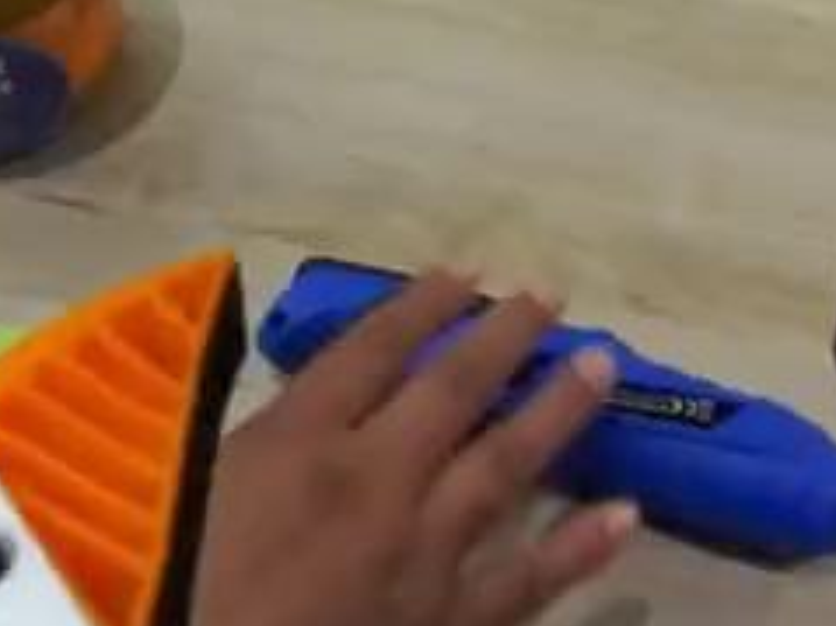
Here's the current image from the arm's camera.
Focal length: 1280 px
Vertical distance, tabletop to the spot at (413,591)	13.5 cm
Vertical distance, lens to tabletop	48.3 cm
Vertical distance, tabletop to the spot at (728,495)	4.3 cm
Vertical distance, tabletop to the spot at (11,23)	8.3 cm
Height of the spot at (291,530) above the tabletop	15.0 cm
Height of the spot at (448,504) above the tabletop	13.4 cm
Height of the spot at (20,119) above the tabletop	2.9 cm
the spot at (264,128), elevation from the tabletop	0.0 cm
